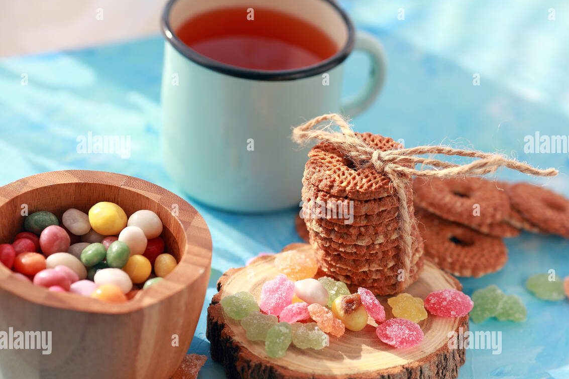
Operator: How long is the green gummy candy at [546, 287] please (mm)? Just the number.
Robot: 20
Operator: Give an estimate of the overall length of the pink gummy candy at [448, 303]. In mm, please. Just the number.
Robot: 20
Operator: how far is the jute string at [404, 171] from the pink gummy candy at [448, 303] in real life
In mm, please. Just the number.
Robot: 60
